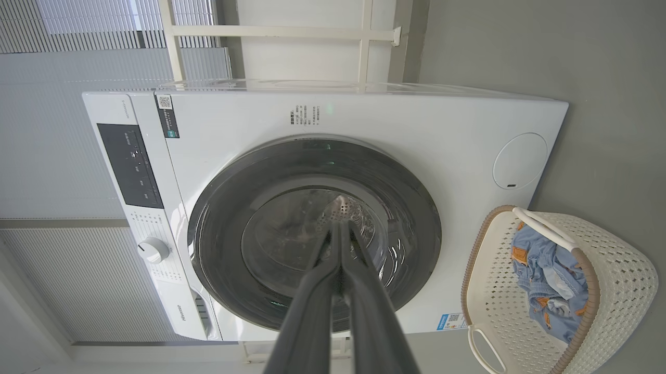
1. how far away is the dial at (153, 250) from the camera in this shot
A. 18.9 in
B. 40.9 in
A
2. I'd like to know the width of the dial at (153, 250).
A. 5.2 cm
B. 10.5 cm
A
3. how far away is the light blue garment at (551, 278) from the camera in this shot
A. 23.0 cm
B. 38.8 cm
B
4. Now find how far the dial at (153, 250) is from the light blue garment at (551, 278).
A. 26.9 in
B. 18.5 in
A
